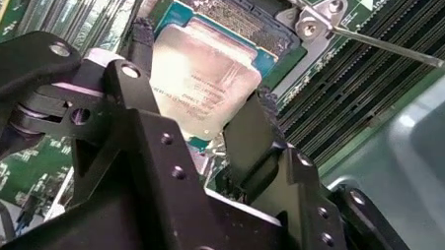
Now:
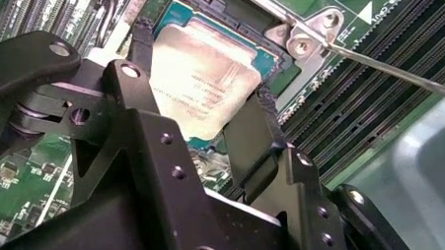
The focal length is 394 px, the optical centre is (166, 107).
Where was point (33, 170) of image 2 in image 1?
[52, 143]
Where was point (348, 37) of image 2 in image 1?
[351, 22]
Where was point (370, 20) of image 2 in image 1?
[371, 6]
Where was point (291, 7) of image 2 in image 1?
out of view
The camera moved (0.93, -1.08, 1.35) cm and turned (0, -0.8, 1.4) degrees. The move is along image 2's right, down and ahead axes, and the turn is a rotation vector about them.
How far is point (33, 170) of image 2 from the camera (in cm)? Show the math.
Match in image 1: (52, 143)
Lens distortion: small
With the camera's turn undone = (52, 143) rotated by (0, 0.8, -1.4) degrees = (59, 146)
Disparity in x = 59 − 33 = 26 px
Pixels from centre = 59 − 166 = -107 px
Depth = (focal length × move right − pixels from centre × move ahead) ÷ disparity = (394 × 0.93 − (-107) × 1.35) ÷ 26 = (366.42 − (-144.45)) ÷ 26 = 510.87 ÷ 26 = 19.6 cm
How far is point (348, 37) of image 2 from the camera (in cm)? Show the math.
Match in image 1: (351, 22)
Lens distortion: small
With the camera's turn undone = (351, 22) rotated by (0, 0.8, -1.4) degrees = (356, 17)
Disparity in y = 17 − 37 = -20 px
Pixels from centre = 17 − 107 = -90 px
Depth = (focal length × move down − pixels from centre × move ahead) ÷ disparity = (394 × (-1.08) − (-90) × 1.35) ÷ (-20) = (-425.52 − (-121.5)) ÷ (-20) = -304.02 ÷ (-20) = 15.2 cm
